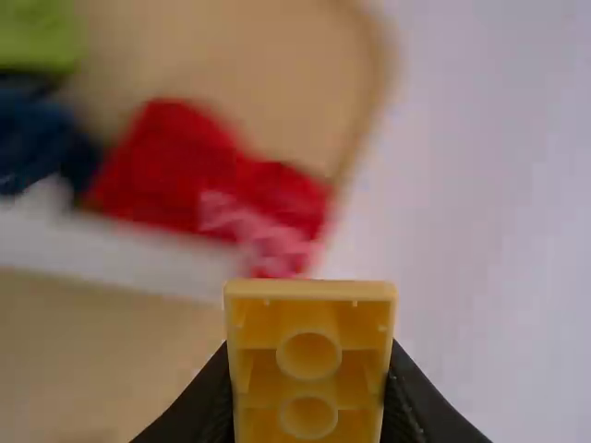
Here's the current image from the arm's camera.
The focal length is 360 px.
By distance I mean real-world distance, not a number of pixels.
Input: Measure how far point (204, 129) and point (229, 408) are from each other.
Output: 10.5 cm
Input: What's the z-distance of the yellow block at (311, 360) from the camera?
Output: 7.7 cm
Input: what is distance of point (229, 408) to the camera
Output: 7.2 cm
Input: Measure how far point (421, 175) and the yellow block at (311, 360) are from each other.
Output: 16.1 cm
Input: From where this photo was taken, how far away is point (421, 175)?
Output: 21.2 cm
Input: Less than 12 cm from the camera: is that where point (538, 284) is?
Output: no
